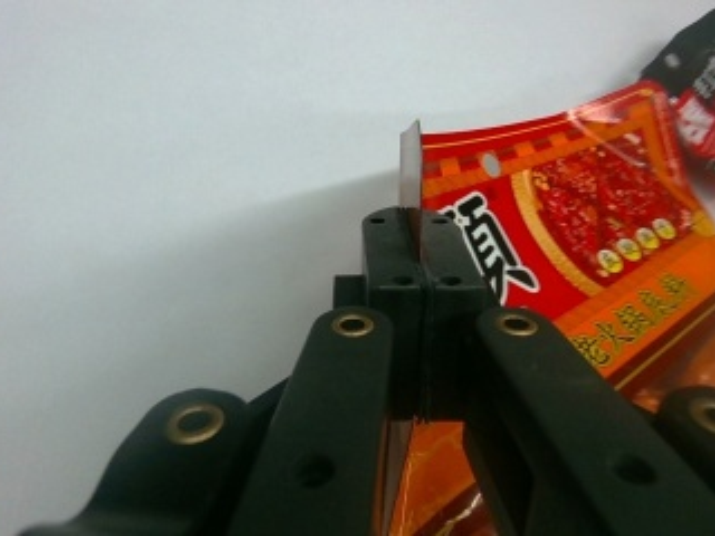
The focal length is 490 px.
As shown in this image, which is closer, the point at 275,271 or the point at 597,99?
the point at 275,271

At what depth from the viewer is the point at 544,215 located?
16.3 cm

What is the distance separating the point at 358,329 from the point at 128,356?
69 millimetres

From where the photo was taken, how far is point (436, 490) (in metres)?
0.107

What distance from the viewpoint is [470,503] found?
0.365 feet

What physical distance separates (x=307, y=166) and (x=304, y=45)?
63 millimetres

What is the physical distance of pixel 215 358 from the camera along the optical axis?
0.124 metres

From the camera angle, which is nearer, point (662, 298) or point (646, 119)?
point (662, 298)

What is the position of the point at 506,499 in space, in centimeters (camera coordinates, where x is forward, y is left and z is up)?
(7.0, -2.2, -3.4)

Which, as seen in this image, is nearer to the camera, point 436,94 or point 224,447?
point 224,447

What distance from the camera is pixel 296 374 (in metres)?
0.067

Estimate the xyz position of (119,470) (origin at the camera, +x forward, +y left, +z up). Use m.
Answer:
(0.054, 0.026, -0.022)

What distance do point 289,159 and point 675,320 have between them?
0.133 meters

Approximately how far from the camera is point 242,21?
0.628 ft

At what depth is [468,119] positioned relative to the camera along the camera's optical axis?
0.639 ft

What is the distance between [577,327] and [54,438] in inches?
5.38

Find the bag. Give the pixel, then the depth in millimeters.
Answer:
(593,246), 160 millimeters

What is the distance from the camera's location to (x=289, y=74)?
182 mm
